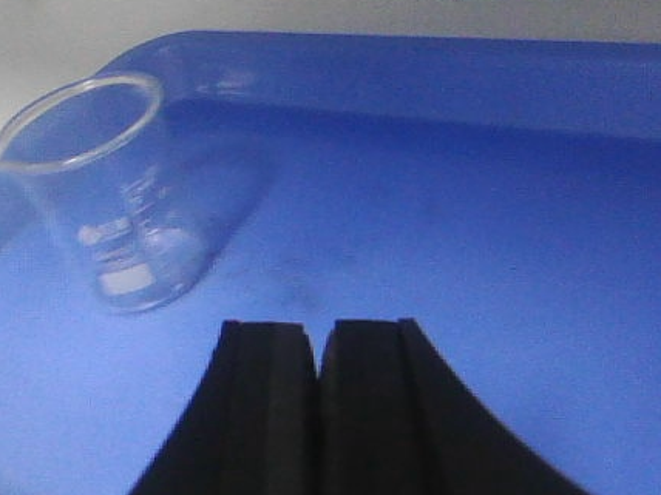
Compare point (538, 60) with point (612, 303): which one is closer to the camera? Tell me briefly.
Of point (538, 60) and point (612, 303), the shallower in depth is point (612, 303).
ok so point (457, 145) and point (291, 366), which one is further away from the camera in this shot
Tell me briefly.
Depth comparison of point (457, 145) and point (291, 366): the farther is point (457, 145).
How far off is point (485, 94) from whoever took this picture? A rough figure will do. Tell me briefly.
In camera coordinates, point (485, 94) has a depth of 33 cm.
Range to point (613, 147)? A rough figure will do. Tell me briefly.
Point (613, 147) sits 31 cm from the camera.
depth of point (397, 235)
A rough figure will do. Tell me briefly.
The range from the camera to point (397, 235) is 30 cm.
